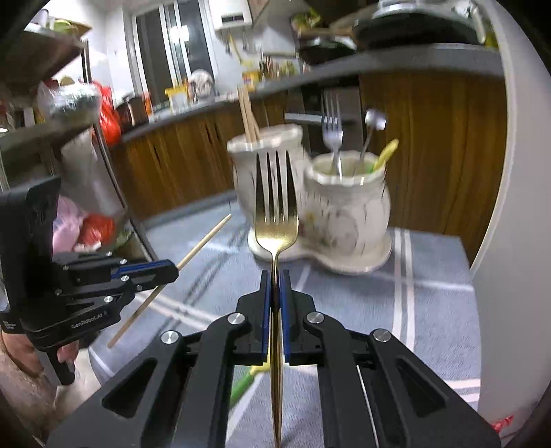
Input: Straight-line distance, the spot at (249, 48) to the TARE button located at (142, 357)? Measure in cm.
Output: No TARE button visible.
Input: Do you see a silver fork anywhere?
Output: Yes.
Input: Find a metal rack and give the pixel.
Output: (103, 154)
Input: Where along the depth axis is the spot at (419, 162), counting from the camera? Measure in cm.
Output: 36.7
Input: Tell me the distance from the viewpoint to the spot at (430, 236). Measure in cm.
Output: 24.2
Input: Find a spoon. Give the pixel, then the depth in cm.
Output: (374, 120), 19.4 centimeters
